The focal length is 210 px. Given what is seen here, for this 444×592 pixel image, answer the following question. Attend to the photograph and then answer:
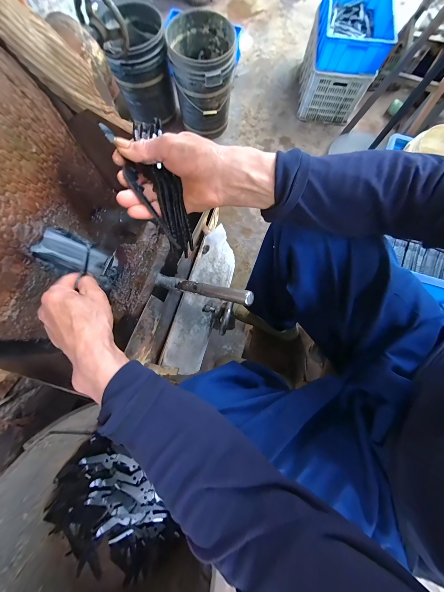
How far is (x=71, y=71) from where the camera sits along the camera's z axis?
330mm

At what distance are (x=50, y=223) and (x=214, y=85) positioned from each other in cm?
128.6

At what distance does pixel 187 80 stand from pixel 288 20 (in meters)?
1.48

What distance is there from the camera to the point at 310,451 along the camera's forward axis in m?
0.28

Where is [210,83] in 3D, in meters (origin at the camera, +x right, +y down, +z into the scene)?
(-0.063, -1.134, 1.128)

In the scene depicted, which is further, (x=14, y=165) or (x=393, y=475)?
(x=14, y=165)

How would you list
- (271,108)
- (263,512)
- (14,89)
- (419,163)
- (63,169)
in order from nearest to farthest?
(263,512) < (419,163) < (14,89) < (63,169) < (271,108)

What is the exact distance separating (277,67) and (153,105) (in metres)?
1.09

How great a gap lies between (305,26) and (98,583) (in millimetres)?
3196

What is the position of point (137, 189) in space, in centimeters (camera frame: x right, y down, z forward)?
(-10.0, -12.5, 24.8)

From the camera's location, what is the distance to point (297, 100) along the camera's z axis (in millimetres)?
1550

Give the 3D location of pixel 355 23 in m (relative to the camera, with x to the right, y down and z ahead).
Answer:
(0.834, -1.705, 1.320)

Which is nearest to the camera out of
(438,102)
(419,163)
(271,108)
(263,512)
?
(263,512)

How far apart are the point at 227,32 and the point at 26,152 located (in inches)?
59.97

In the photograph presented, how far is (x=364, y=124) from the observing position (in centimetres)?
155.9

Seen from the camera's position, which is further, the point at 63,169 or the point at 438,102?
the point at 438,102

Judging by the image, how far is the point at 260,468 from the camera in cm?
19.4

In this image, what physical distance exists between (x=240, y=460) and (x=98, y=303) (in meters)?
0.23

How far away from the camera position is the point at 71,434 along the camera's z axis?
406 millimetres

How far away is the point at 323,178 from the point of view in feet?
0.77

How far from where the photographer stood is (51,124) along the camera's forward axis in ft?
1.20

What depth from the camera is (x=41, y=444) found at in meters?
0.35

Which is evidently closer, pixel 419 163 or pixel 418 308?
pixel 419 163
